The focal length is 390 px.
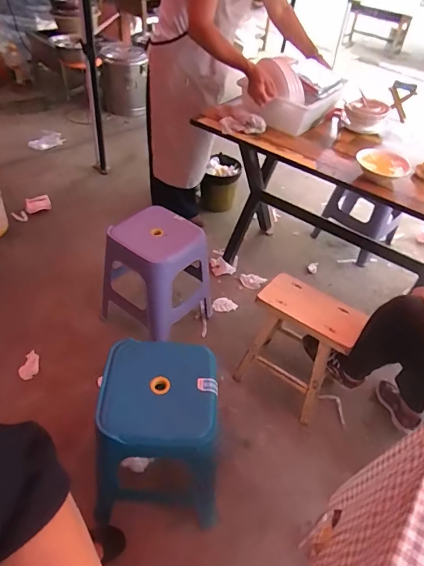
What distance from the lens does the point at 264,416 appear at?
4.730 feet

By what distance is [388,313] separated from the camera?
3.551 feet

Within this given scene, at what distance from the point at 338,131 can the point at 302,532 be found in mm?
1451

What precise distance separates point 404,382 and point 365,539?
822 mm

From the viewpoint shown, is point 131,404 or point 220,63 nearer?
point 131,404

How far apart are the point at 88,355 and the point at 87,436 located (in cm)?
32.6

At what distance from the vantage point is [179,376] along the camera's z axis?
101.1 centimetres

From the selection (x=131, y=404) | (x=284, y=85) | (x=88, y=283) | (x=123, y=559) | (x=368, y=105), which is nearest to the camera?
(x=131, y=404)

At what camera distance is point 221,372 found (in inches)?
61.33

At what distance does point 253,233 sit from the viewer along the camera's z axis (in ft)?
7.33

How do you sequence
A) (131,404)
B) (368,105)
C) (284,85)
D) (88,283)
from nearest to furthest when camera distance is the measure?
(131,404), (284,85), (368,105), (88,283)

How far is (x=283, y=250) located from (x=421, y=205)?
3.156 feet

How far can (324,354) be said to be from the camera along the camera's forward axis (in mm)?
1267

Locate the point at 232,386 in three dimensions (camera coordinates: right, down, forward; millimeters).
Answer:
(79, 400, 1517)

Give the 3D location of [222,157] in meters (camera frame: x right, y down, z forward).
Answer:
(0.061, -0.733, 2.292)

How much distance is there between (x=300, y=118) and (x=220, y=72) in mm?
433

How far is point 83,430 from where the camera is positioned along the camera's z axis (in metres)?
1.38

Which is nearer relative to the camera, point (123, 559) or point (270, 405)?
point (123, 559)

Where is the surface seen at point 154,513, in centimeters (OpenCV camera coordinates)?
(-17.3, 69.7, 119.1)

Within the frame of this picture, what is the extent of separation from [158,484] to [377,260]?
1560mm

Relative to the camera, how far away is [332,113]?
160.1cm

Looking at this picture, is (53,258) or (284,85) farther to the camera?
(53,258)

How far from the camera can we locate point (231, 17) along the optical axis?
1518 millimetres
